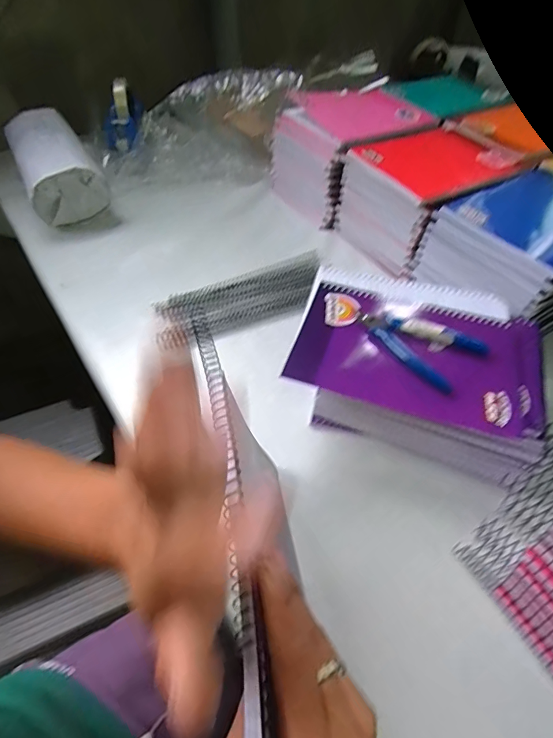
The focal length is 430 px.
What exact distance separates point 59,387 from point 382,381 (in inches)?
44.05

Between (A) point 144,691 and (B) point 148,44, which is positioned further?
(B) point 148,44

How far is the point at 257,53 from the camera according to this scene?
3.357ft

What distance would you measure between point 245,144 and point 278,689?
798 mm

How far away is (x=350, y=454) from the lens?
408 mm

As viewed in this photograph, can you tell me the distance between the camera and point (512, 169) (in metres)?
0.571

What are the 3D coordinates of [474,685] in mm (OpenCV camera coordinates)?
(135, 217, 295)

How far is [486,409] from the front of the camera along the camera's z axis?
0.353 metres

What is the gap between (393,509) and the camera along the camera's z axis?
1.220 ft

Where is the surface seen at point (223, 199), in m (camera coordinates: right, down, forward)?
(-0.089, -0.283, 0.722)

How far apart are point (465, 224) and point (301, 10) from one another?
0.885 meters

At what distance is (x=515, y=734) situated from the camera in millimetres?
276

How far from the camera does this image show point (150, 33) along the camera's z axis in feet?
3.142

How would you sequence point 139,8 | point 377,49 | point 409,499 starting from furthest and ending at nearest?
point 377,49 > point 139,8 > point 409,499

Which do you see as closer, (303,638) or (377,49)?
(303,638)

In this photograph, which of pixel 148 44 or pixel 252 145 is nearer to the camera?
pixel 252 145

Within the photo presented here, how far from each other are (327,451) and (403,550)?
0.350ft

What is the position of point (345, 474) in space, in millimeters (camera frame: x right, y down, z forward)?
(63, 96, 395)

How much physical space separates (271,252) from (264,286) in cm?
12.5

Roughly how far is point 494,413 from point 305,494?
17.2 centimetres

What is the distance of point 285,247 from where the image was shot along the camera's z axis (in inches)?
26.33

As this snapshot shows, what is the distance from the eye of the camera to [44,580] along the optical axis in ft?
2.961

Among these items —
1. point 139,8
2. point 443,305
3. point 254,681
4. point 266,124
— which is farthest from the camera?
point 139,8
